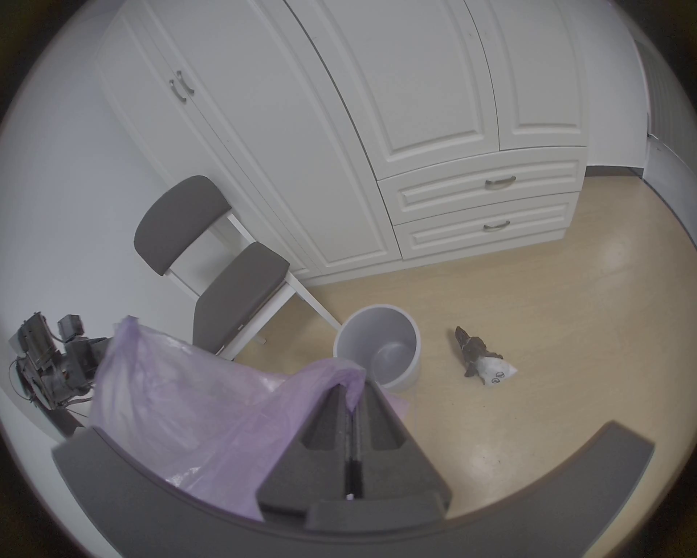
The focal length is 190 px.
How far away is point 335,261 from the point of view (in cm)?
86.0

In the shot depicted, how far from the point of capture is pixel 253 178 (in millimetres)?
564

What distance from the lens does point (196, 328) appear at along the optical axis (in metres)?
0.485

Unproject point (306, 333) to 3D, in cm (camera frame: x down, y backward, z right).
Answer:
(25.7, -86.9, -20.2)

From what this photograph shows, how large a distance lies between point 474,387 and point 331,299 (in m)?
0.711

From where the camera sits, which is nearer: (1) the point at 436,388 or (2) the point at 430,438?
(2) the point at 430,438

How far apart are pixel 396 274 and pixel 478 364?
517mm

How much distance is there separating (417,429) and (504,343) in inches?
15.31

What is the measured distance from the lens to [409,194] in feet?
1.850

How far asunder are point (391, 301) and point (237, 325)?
1.933ft

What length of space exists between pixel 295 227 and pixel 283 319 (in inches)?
20.75

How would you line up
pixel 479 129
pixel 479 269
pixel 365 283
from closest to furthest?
pixel 479 129
pixel 479 269
pixel 365 283

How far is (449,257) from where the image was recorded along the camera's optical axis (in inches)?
29.90

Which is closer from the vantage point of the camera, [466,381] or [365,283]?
[466,381]

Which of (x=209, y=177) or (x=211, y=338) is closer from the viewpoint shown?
(x=211, y=338)

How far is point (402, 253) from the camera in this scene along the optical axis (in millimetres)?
770

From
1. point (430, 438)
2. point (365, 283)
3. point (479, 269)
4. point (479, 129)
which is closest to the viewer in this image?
point (479, 129)

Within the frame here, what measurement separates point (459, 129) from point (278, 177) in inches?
22.44

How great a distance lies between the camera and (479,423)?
0.389 metres

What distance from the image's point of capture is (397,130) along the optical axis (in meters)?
0.419

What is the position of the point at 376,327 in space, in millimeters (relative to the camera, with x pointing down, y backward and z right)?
(152, -581, 90)

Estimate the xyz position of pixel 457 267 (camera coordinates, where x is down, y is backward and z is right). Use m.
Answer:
(-0.054, -0.743, 0.472)

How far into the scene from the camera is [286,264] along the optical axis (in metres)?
0.487
